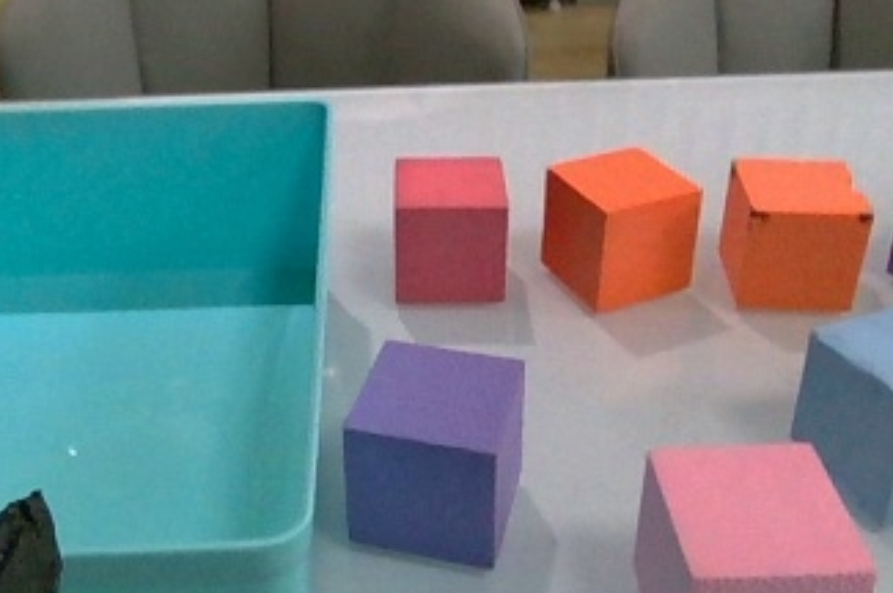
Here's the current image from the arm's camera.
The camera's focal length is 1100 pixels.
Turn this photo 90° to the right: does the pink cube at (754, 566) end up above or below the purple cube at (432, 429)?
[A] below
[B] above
A
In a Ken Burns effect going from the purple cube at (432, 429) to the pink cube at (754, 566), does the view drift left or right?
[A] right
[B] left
A
